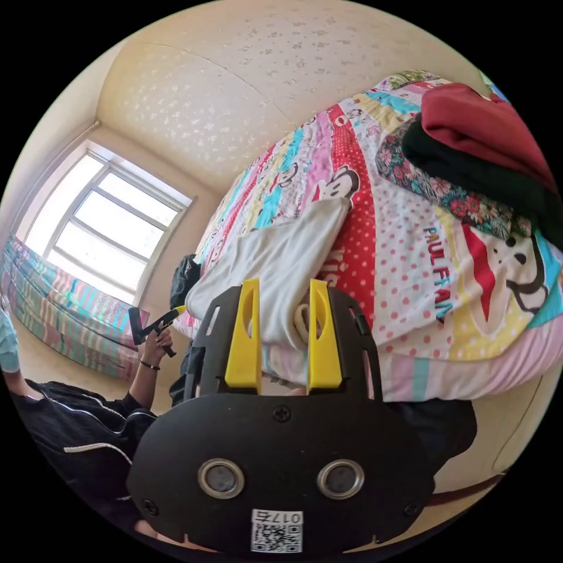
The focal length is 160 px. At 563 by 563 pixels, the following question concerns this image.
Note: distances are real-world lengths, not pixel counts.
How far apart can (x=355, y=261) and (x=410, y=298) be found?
10.2cm

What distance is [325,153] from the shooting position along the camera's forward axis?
1.550 ft

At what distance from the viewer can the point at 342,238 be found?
27.8cm

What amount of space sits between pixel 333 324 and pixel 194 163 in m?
2.26

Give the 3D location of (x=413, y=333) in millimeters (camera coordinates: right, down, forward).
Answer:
(146, 50, 145)

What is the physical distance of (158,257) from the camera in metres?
1.38

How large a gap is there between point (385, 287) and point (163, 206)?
238.3 cm

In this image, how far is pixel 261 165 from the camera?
1.06m

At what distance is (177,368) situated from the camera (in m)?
1.45

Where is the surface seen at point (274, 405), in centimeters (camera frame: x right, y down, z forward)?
(-0.2, 3.9, 4.7)

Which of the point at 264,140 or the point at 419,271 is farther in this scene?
the point at 264,140

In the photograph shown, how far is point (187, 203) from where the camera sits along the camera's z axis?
167.7cm

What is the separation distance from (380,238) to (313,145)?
0.77 metres

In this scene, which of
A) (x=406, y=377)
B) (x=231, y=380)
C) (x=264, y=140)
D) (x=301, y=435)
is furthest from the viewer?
(x=264, y=140)

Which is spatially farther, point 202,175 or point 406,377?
point 202,175

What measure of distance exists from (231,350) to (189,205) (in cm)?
212.3

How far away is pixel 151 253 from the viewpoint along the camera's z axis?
1.51 m

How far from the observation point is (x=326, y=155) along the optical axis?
46.0 cm

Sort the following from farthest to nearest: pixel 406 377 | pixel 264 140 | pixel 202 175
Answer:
pixel 202 175 > pixel 264 140 > pixel 406 377

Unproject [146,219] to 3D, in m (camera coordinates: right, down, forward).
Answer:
(-1.574, -0.794, 1.426)

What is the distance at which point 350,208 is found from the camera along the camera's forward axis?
0.30 m

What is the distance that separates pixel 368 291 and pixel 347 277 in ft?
0.14
